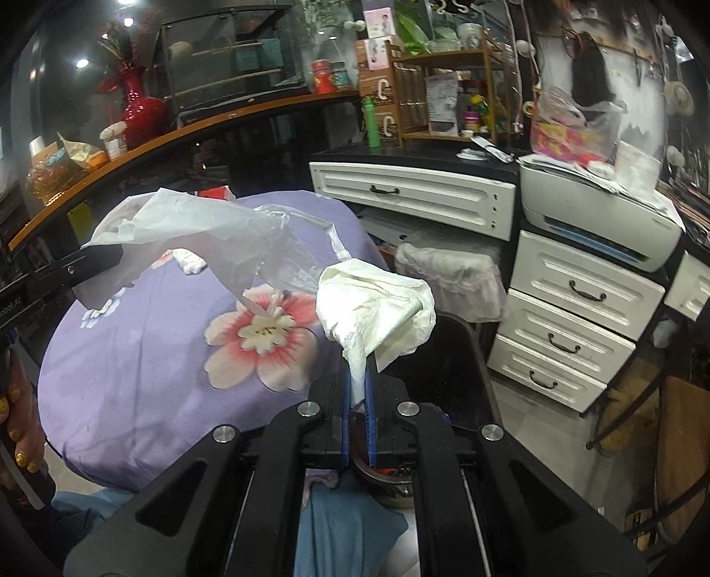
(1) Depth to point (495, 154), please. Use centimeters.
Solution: Approximately 57 centimeters.
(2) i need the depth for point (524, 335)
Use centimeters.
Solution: Approximately 69 centimeters.
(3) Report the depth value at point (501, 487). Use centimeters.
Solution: Approximately 4 centimeters.
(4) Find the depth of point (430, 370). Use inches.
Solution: Approximately 22 inches.
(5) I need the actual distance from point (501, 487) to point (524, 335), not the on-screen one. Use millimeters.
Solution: Approximately 799 millimeters.
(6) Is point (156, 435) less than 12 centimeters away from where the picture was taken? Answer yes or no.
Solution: No.
